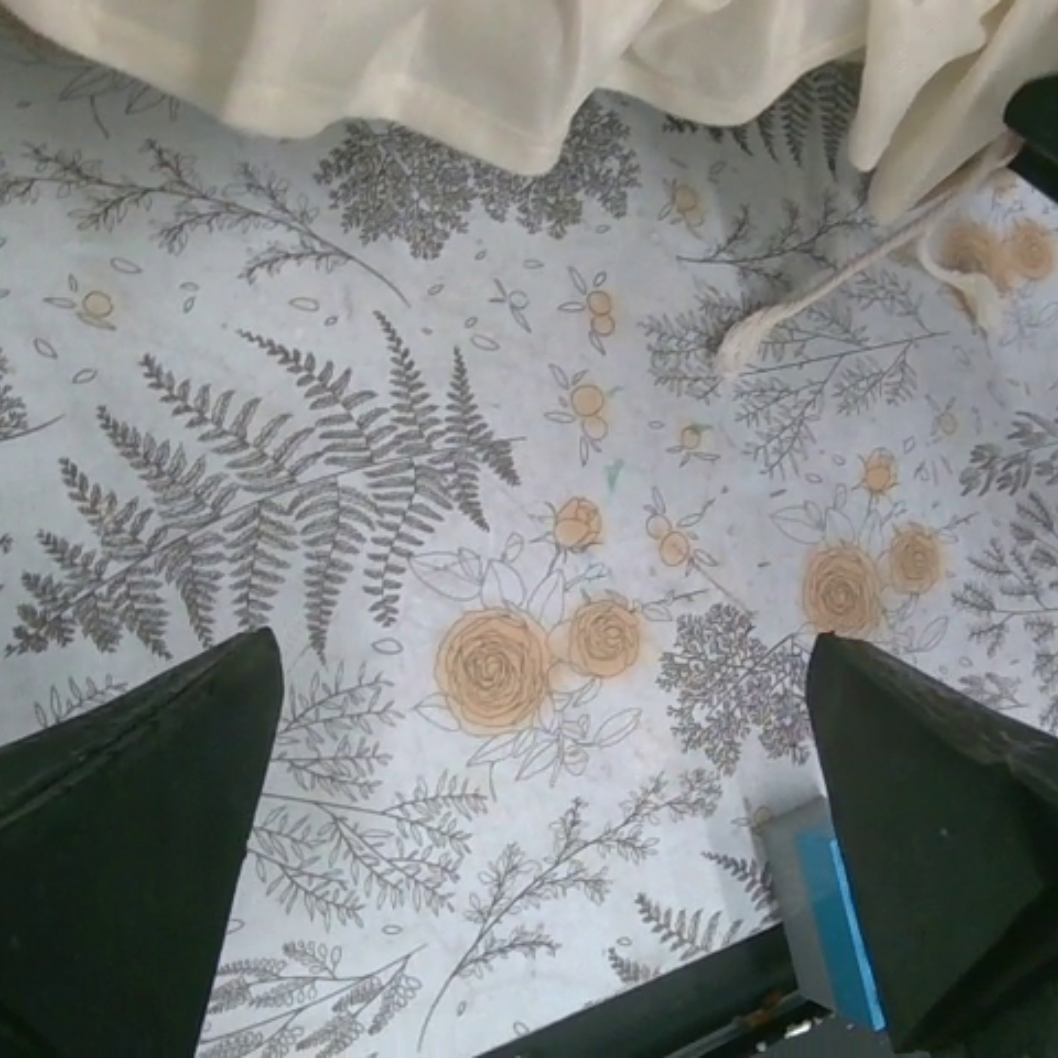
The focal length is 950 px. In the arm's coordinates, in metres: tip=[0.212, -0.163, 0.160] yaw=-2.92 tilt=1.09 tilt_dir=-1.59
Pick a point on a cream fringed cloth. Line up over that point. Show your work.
Cream fringed cloth: at (481, 71)
Going straight down, the gripper lands at: (337, 675)
Error right in the picture ~ 0.003 m
Error up in the picture ~ 0.130 m
Picture right, in the arm's axes = (cos(yaw), sin(yaw)) = (cos(-2.92), sin(-2.92)) = (-0.976, -0.220)
Picture up, in the arm's axes = (-sin(yaw), cos(yaw)) = (0.220, -0.976)
Move = error right * picture right + error up * picture up = 0.003 * (-0.976, -0.220) + 0.130 * (0.220, -0.976) = (0.026, -0.128) m
New position = tip + move = (0.212, -0.163) + (0.026, -0.128) = (0.238, -0.291) m
Distance to move = sqrt(0.026**2 + (-0.128)**2) = 0.131 m
Lined up already (within 0.02 m)? 0.131 >= 0.02, so no
